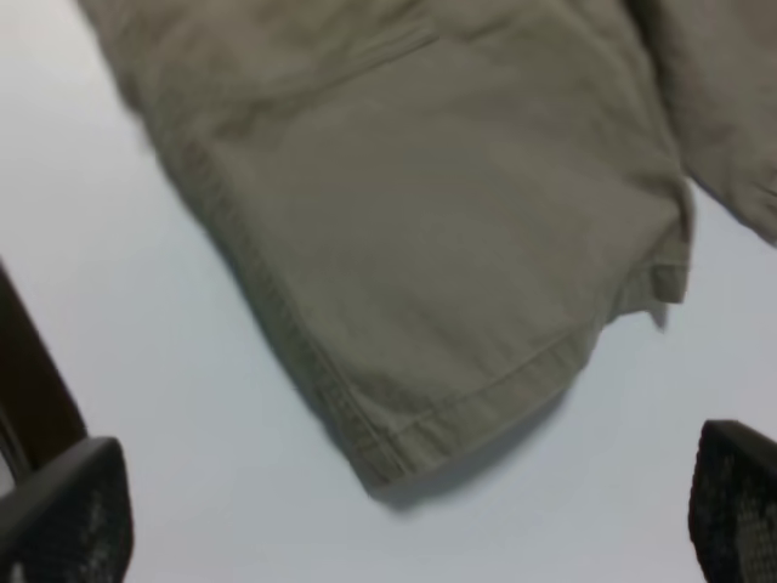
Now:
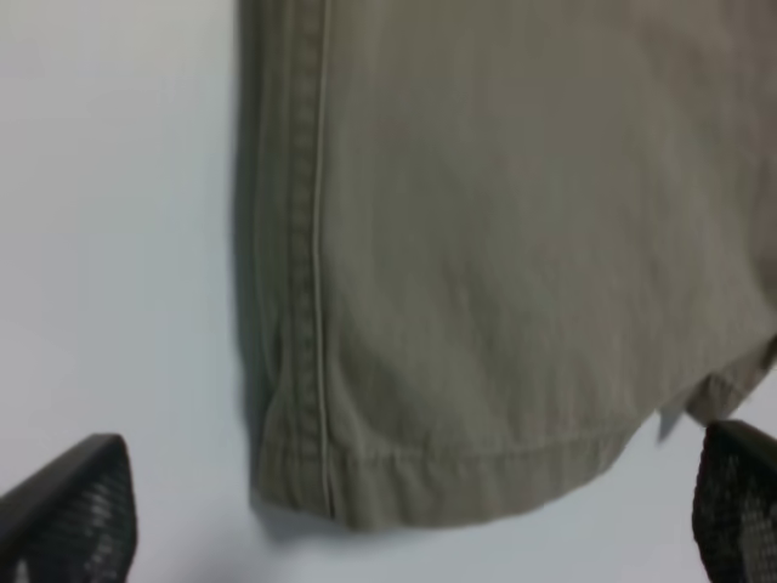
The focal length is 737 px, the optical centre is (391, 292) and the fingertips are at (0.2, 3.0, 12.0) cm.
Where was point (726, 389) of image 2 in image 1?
[670, 269]
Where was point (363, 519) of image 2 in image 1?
[418, 463]
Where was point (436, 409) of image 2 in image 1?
[426, 381]
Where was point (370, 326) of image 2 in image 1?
[360, 357]
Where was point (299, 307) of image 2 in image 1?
[316, 369]
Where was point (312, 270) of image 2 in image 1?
[311, 347]
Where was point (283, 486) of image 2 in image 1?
[373, 472]
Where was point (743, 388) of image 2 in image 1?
[682, 261]
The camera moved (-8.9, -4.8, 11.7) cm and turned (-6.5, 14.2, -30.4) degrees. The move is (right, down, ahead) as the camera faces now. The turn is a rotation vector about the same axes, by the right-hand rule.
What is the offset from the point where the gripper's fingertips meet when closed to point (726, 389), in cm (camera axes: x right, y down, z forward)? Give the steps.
Match in image 1: (670, 269)
Lens distortion: small
With the camera's turn undone = (670, 269) rotated by (6.5, -14.2, 30.4) degrees = (479, 283)
Parallax in x = 479 - 726 = -247 px
Pixels from centre = 479 - 391 = 88 px
Depth = (focal length · move right - pixels from centre · move ahead) / parallax = (737 · (-8.9) - 88 · 11.7) / (-247) = (-6559.3 - 1029.6) / (-247) = -7588.9 / (-247) = 30.7 cm
Right of the camera ≈ 13.8 cm
Down from the camera ≈ 4.0 cm
Offset = (right, down, depth) - fingertips = (13.8, 4.0, 30.7) - (0.2, 3.0, 12.0) = (13.6, 1.0, 18.7) cm
Between the fingers? no
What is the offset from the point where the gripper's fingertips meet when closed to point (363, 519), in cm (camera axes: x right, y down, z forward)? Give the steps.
Match in image 1: (418, 463)
Lens distortion: small
With the camera's turn undone = (418, 463) rotated by (6.5, -14.2, 30.4) degrees = (172, 326)
Parallax in y = 326 - 519 = -193 px
Pixels from centre = 326 - 292 = 34 px
Depth = (focal length · move down - pixels from centre · move ahead) / parallax = (737 · (-4.8) - 34 · 11.7) / (-193) = (-3537.6 - 397.8) / (-193) = -3935.4 / (-193) = 20.4 cm
Right of the camera = (x - centre x) · depth / focal length = (363 - 391) · 20.4 / 737 = -0.8 cm
Down from the camera = (y - centre y) · depth / focal length = (519 - 292) · 20.4 / 737 = 6.3 cm
Offset = (right, down, depth) - fingertips = (-0.8, 6.3, 20.4) - (0.2, 3.0, 12.0) = (-1.0, 3.3, 8.4) cm
Between the fingers? no
